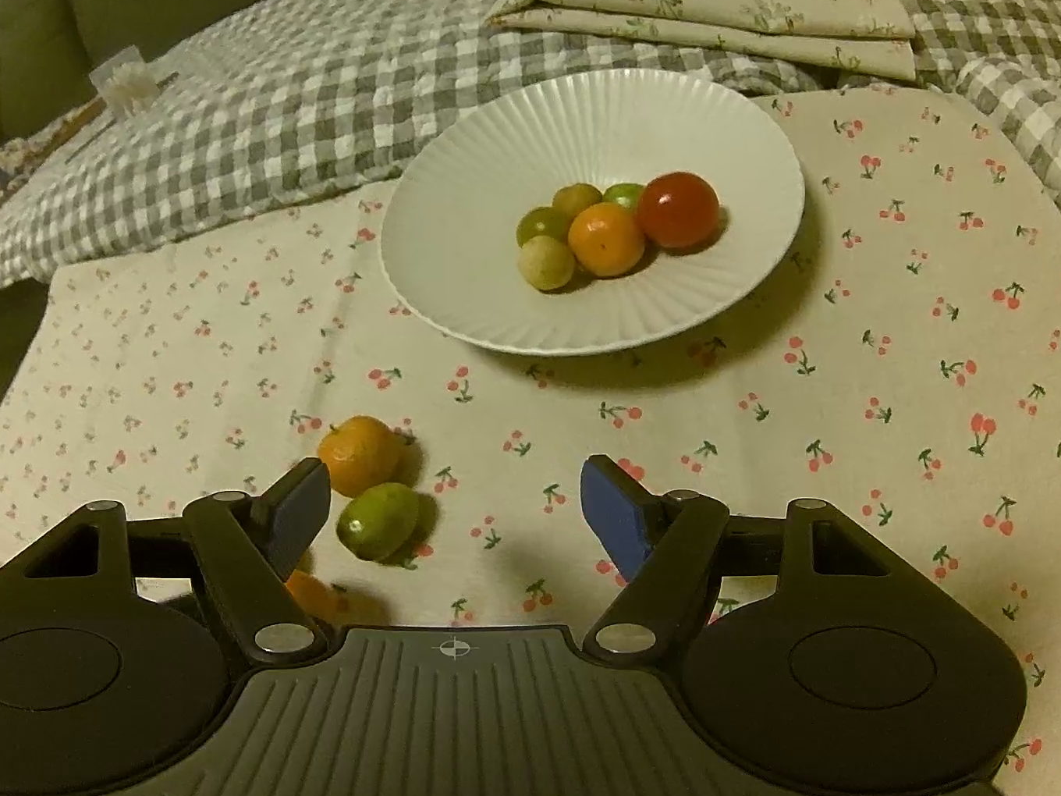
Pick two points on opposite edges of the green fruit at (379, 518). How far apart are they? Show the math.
Real size ≈ 2.7 cm
Opposite edges: (359, 495), (404, 546)
Size in pixels = √((404 − 359)² + (546 − 495)²) = 68 px
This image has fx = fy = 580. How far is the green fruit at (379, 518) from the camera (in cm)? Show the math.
Distance from the camera = focal length × real size / size in pixels = 580 × 2.7 / 68 = 23.0 cm
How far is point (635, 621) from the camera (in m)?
0.060
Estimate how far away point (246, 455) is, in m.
0.286
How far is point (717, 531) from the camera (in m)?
0.080
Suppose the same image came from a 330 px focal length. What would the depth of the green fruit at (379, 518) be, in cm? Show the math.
Distance from the camera = focal length × real size / size in pixels = 330 × 2.7 / 68 = 13.1 cm
